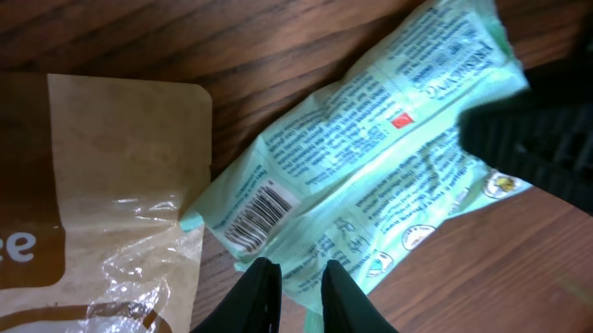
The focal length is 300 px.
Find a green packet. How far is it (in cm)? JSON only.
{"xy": [355, 175], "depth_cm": 10.1}
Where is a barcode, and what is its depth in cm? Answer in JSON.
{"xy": [269, 207], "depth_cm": 10.5}
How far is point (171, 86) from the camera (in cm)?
9.5
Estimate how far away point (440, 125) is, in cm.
9.4
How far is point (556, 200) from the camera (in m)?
0.188
